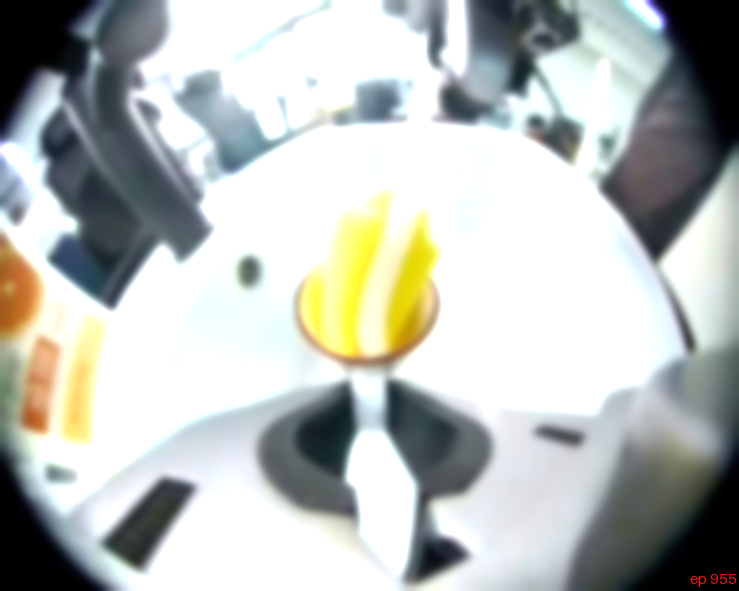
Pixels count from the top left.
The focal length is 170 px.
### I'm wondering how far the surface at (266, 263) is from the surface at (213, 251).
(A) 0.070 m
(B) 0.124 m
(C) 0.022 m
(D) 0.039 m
D

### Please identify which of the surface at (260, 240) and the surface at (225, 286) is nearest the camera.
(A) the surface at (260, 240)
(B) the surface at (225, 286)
B

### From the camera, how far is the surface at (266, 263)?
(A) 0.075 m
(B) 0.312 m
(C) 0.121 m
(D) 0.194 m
C

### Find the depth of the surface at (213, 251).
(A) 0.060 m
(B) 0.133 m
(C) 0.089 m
C

